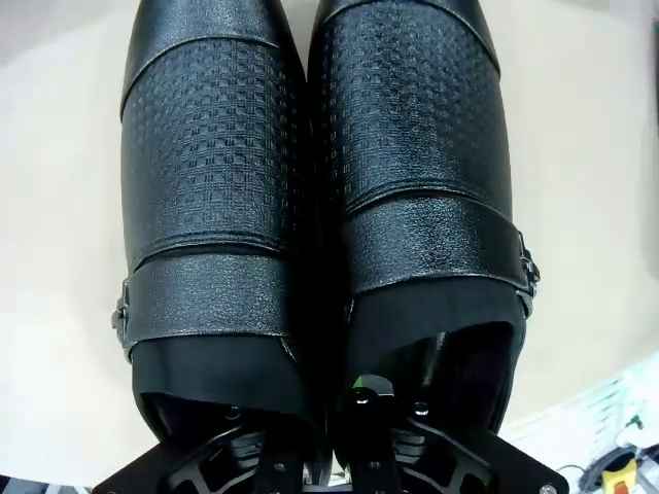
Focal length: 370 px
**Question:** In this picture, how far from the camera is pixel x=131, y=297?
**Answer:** Roughly 10.7 centimeters.

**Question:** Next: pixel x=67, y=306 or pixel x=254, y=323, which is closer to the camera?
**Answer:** Pixel x=254, y=323.

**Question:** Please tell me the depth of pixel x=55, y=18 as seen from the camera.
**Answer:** Roughly 14.3 centimeters.

